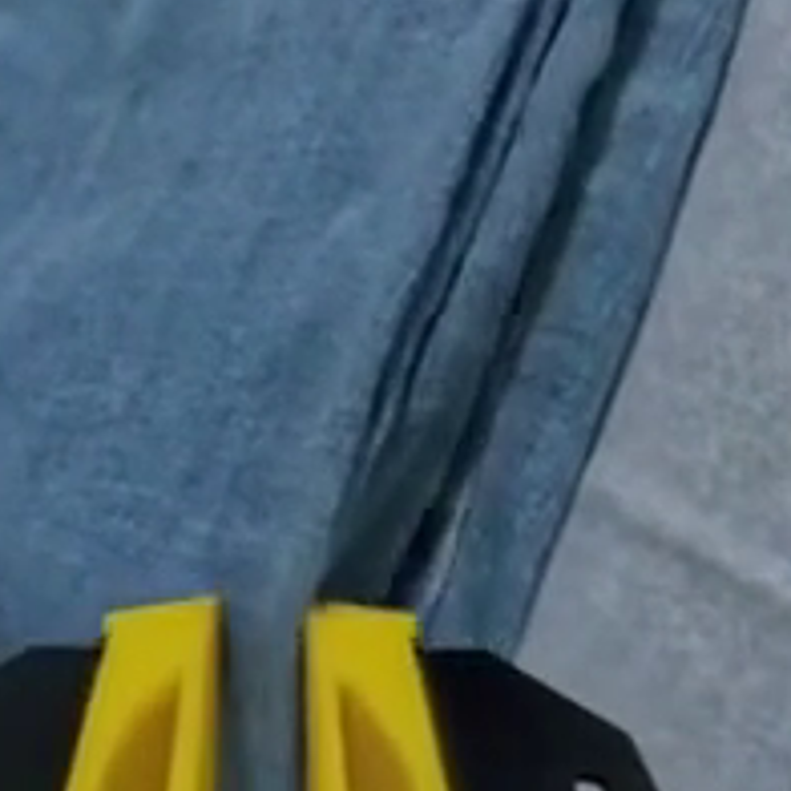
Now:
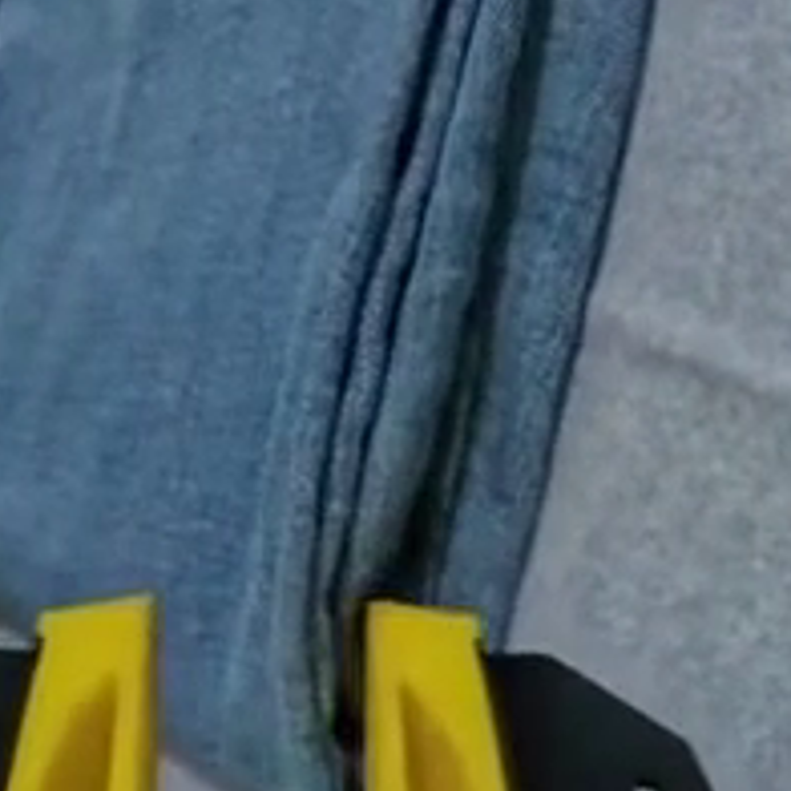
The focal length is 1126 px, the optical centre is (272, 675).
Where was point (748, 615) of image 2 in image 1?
[711, 775]
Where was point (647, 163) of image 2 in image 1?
[653, 359]
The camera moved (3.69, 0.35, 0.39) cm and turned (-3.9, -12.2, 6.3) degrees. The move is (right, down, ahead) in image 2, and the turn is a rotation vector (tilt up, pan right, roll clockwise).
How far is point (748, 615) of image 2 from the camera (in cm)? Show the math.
Same point in image 1: (711, 775)
Lens distortion: too large to triangulate
Depth by eye ≈ 14.2 cm
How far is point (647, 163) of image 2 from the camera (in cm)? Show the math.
Same point in image 1: (653, 359)
Lens distortion: too large to triangulate
Depth by eye ≈ 15.4 cm
